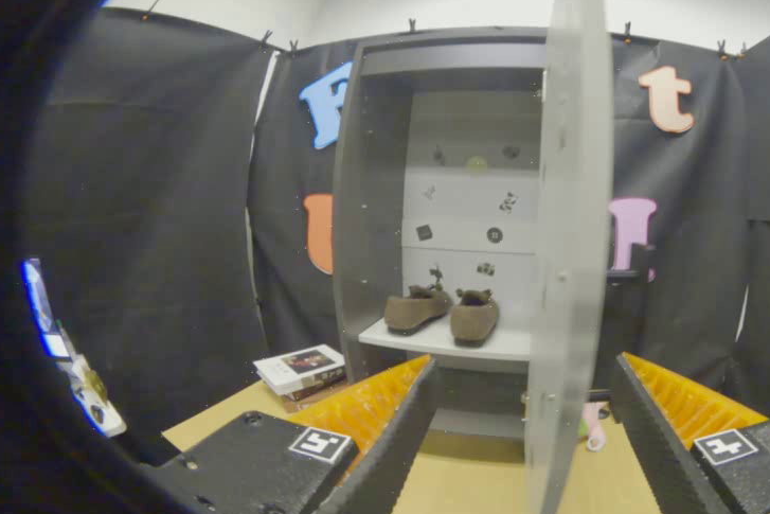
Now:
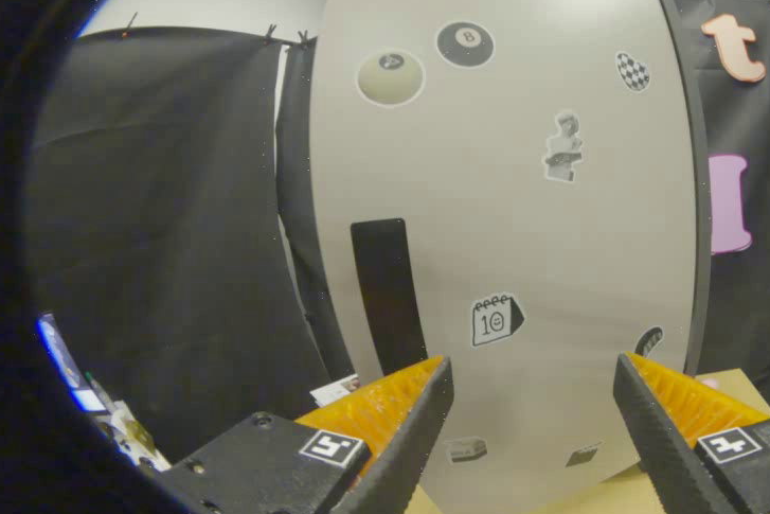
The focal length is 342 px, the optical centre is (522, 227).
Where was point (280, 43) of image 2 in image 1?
[272, 49]
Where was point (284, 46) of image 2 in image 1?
[275, 52]
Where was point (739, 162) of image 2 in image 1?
[649, 206]
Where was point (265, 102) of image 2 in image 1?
[250, 102]
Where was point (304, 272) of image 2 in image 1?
[261, 260]
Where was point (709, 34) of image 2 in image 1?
[644, 85]
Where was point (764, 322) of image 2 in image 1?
[663, 349]
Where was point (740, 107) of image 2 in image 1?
[661, 155]
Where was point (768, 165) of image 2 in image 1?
[680, 210]
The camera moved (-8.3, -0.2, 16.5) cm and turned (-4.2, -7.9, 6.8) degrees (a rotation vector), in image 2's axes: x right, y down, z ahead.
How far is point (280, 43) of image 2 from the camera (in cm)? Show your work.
In image 1: (272, 49)
Lens distortion: too large to triangulate
Depth by eye ≈ 87.7 cm
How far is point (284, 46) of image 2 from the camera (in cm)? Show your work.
In image 1: (275, 52)
Lens distortion: too large to triangulate
Depth by eye ≈ 91.7 cm
